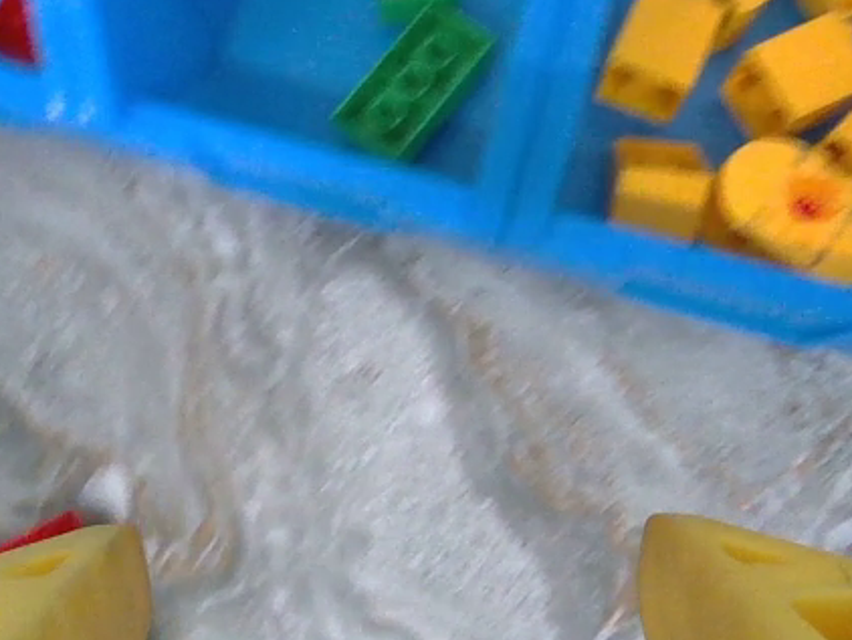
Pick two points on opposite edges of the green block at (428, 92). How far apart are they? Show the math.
Physical size ≈ 3.5 cm
Endpoints: (387, 57), (451, 113)
Apparent size = √((451 - 387)² + (113 - 57)²) = 85 px
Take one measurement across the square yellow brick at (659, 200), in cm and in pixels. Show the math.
Physical size ≈ 3.2 cm
Endpoints: (615, 193), (704, 207)
Apparent size = √((704 - 615)² + (207 - 193)²) = 90 px
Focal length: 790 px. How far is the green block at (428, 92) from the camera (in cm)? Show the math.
Distance from the camera = focal length · physical size / apparent size = 790 · 3.5 / 85 = 32.5 cm
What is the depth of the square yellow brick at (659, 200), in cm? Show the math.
Distance from the camera = focal length · physical size / apparent size = 790 · 3.2 / 90 = 28.1 cm
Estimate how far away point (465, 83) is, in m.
0.31
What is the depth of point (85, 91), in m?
0.27
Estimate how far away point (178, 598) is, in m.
0.29
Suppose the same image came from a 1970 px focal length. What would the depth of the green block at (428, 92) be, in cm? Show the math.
Distance from the camera = focal length · physical size / apparent size = 1970 · 3.5 / 85 = 81.1 cm
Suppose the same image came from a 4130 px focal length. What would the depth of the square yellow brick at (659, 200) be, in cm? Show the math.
Distance from the camera = focal length · physical size / apparent size = 4130 · 3.2 / 90 = 146.8 cm
